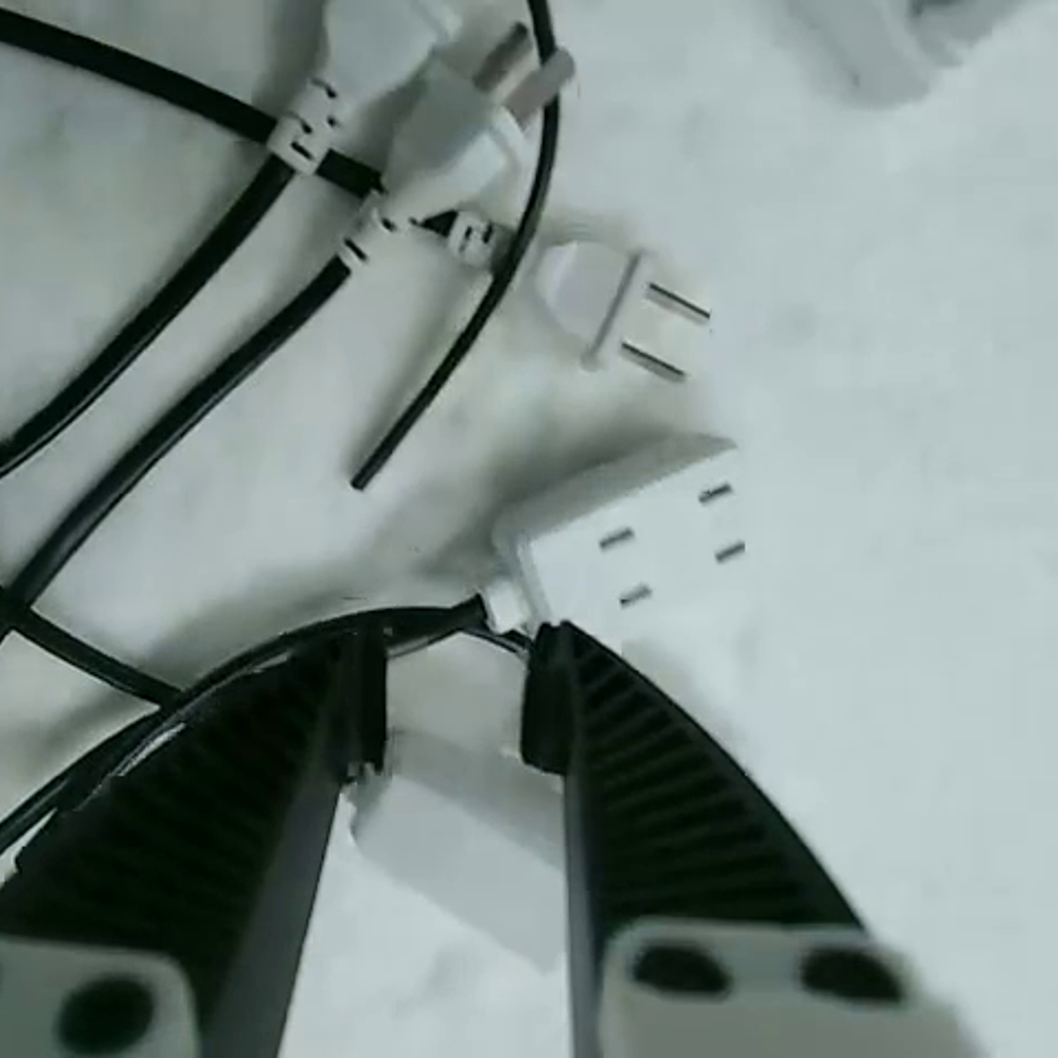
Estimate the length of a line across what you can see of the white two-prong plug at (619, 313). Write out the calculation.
Real span: about 2.1 cm
Edge pixels: (613, 361), (628, 252)
Apparent span = sqrt((628 - 613)^2 + (361 - 252)^2) = 110 px
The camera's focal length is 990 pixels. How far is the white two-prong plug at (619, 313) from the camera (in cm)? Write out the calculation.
Distance from the camera = focal length * real span / apparent span = 990 * 2.1 / 110 = 18.9 cm
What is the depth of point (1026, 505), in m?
0.232
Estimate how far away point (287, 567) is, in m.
0.200
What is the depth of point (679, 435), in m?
0.213
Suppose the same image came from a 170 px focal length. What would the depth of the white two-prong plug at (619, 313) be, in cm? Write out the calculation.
Distance from the camera = focal length * real span / apparent span = 170 * 2.1 / 110 = 3.2 cm
